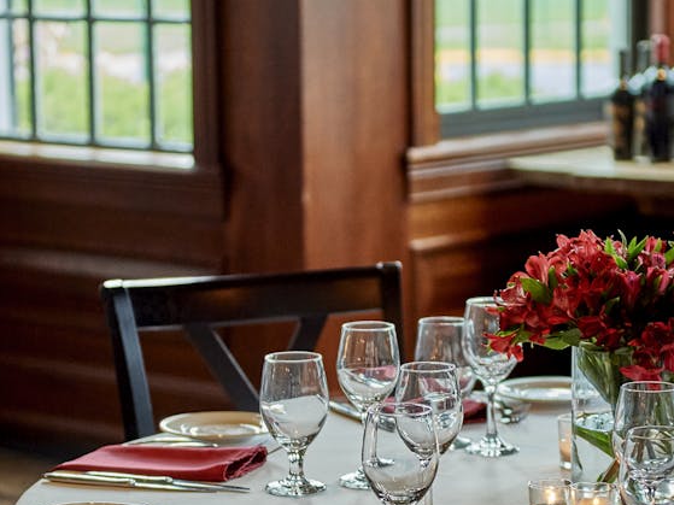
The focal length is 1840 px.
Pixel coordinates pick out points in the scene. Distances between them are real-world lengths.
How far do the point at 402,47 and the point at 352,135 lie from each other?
0.27 meters

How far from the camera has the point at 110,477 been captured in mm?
2269

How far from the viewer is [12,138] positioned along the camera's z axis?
5.22 m

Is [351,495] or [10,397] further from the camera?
[10,397]

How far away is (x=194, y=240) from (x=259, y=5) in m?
0.64

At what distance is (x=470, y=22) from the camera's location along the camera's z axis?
4.89 meters

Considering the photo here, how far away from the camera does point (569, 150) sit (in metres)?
5.11

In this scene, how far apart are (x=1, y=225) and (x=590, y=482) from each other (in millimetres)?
3308

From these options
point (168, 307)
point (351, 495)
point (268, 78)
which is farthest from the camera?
point (268, 78)

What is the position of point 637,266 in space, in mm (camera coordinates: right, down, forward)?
(340, 16, 2081)

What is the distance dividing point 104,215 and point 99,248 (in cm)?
10

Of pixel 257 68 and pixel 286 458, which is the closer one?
pixel 286 458

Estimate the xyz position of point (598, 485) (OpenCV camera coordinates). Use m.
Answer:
(0.29, 0.26, 2.02)

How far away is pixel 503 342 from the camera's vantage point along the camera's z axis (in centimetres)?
213

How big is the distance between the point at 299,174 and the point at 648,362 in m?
2.45

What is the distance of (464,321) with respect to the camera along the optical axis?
8.01ft

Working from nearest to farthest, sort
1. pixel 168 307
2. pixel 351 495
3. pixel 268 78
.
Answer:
pixel 351 495, pixel 168 307, pixel 268 78

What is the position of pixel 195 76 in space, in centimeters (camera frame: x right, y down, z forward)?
(-35, -44, 464)

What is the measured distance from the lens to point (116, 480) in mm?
2259

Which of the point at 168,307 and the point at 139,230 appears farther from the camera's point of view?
the point at 139,230

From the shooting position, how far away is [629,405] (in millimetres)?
1885

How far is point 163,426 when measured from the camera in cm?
257

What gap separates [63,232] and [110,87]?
16.2 inches
